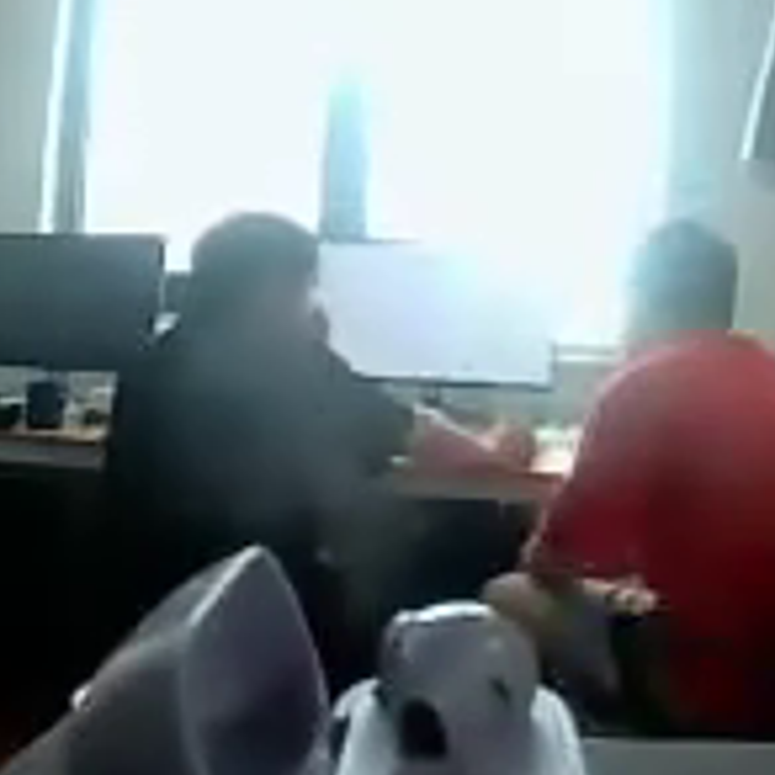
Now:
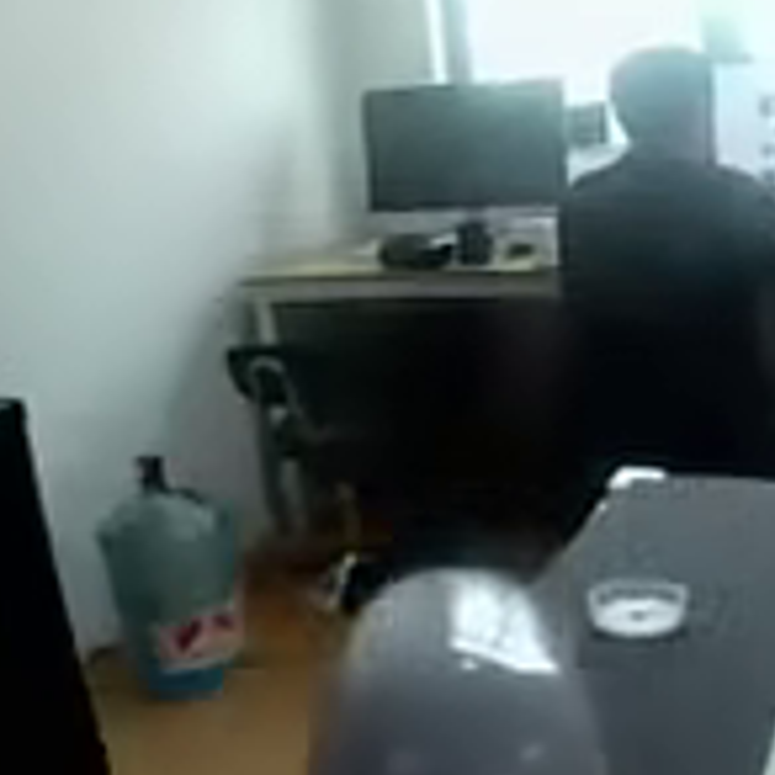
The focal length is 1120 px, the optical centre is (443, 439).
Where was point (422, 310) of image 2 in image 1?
out of view
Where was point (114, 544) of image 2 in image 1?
out of view
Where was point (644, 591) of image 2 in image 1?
out of view
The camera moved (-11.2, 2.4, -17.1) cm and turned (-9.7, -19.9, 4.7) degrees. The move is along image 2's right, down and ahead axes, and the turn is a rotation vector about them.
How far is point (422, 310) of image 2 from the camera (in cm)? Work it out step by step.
Match in image 1: out of view, so can't triangulate
Estimated depth ≈ 273.8 cm
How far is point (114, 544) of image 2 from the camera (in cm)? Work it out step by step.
Match in image 1: out of view, so can't triangulate
Estimated depth ≈ 210.4 cm
